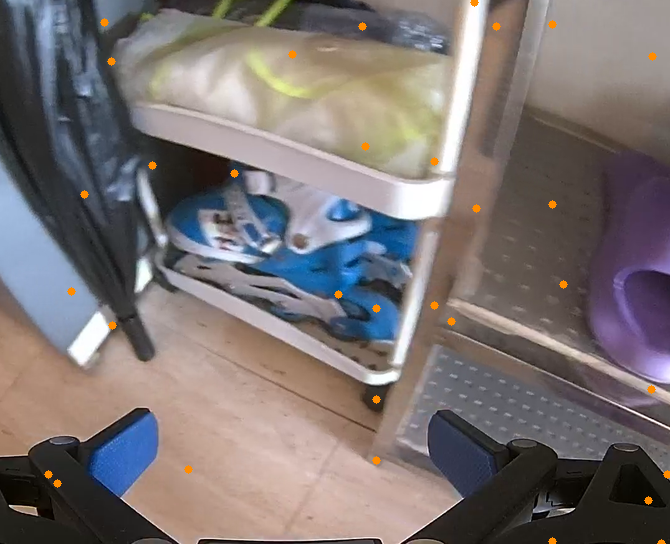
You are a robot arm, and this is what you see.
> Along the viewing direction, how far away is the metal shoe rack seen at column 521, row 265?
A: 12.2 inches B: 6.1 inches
A
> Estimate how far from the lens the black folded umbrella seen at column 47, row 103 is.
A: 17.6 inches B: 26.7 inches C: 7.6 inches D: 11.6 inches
D
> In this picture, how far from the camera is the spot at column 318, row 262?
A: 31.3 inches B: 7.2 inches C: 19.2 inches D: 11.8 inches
C
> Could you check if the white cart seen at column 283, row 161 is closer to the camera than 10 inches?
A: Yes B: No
B
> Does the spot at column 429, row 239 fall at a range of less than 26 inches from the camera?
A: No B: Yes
B
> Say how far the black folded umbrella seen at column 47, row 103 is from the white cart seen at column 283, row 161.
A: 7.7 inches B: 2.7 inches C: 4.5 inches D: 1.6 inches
A
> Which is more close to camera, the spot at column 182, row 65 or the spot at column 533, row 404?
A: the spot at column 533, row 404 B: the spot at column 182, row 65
B
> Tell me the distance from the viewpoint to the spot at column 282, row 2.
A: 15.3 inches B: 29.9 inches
A
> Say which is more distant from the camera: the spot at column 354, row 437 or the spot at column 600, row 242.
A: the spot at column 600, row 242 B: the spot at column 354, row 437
B
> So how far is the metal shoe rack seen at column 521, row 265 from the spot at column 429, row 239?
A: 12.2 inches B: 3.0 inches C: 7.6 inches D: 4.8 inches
B
